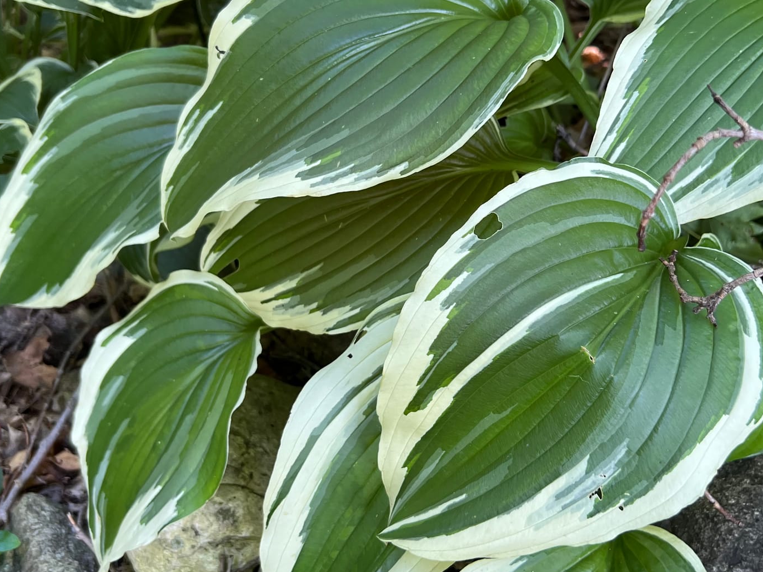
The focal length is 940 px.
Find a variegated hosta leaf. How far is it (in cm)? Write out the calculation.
Location: (563, 372)
Edge pixels: (383, 535), (707, 249)
Apparent size = sqrt((707 - 383)^2 + (535 - 249)^2) = 432 px
True size ≈ 21.5 cm
Distance = focal length * true size / apparent size = 940 * 21.5 / 432 = 46.8 cm
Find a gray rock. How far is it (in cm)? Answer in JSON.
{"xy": [222, 515], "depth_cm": 66.5}
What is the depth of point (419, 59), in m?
0.538
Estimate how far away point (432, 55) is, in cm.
53.9
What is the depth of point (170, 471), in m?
0.591
